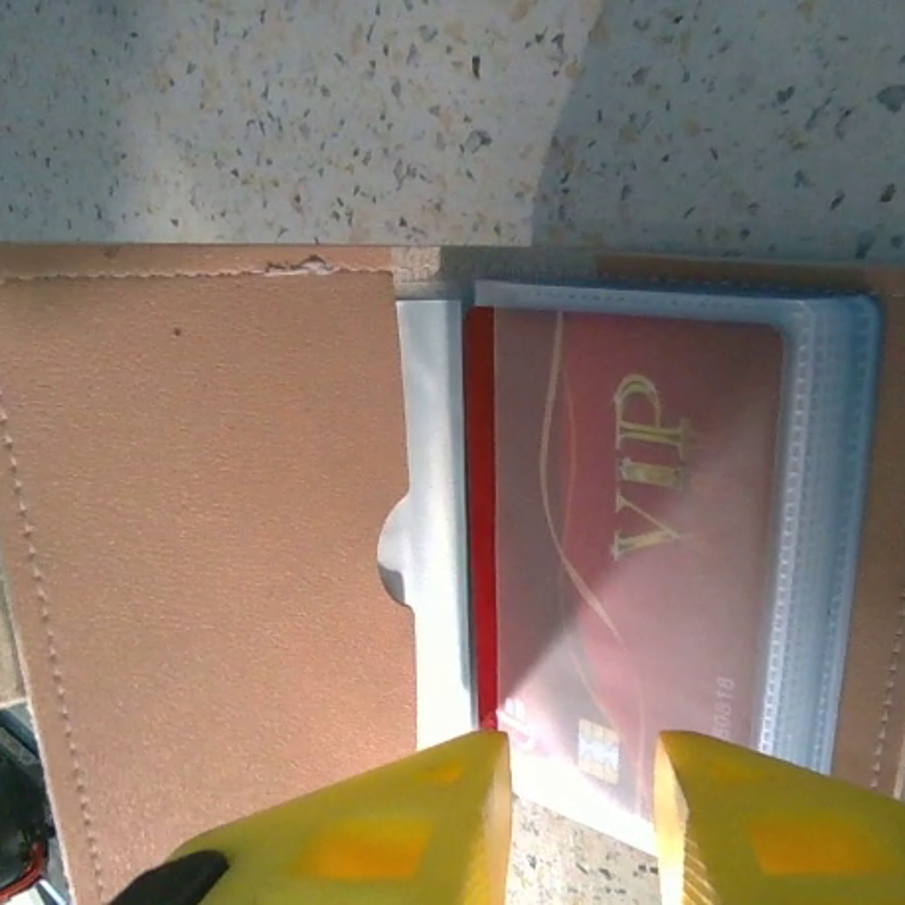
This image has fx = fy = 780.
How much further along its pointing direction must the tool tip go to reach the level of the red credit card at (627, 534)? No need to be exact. 4 cm
